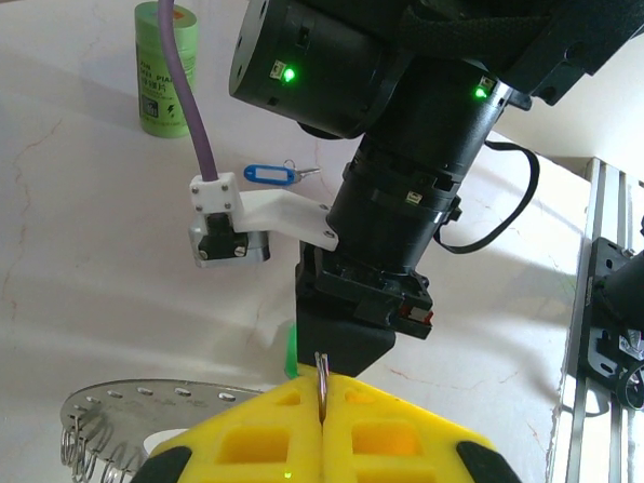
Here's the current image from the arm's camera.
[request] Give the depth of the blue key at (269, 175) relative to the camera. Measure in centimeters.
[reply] 40.6 centimeters
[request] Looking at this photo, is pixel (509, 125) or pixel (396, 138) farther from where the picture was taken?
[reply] Pixel (509, 125)
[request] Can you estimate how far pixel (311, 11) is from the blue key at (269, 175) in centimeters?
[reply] 25.7 centimeters
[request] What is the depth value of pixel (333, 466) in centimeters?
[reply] 6.0 centimeters
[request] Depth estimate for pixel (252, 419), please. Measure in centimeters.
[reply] 7.3 centimeters
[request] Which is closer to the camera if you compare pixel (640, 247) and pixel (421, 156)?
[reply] Pixel (421, 156)
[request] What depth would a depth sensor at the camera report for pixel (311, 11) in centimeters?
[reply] 15.4 centimeters
